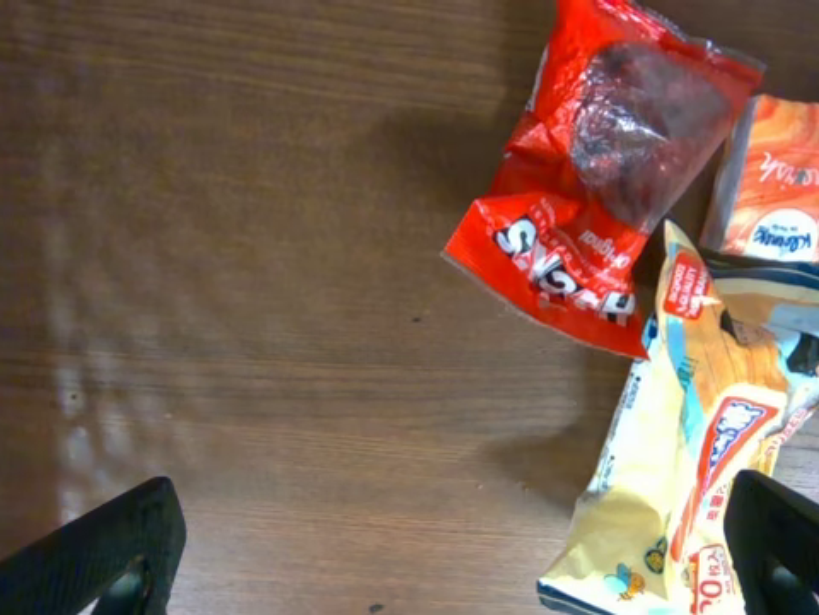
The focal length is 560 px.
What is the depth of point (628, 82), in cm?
23.9
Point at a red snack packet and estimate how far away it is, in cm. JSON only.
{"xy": [637, 103], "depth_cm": 24.2}
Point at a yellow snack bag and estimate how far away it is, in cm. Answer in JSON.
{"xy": [758, 330], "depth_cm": 24.0}
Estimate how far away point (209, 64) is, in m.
0.269
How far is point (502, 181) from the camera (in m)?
0.268
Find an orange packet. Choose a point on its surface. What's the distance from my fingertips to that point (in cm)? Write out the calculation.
Where the fingertips would meet: pixel (453, 505), depth ≈ 9.5 cm
Orange packet: pixel (789, 142), depth ≈ 25.4 cm
Forward = object depth - fingertip depth = 25.4 - 9.5 = 15.9 cm
Right of the fingertips ≈ 15.3 cm
Down from the fingertips ≈ -11.1 cm
Total distance = √(forward² + right² + down²) = √(15.9² + 15.3² + (-11.1)²) = 24.7 cm
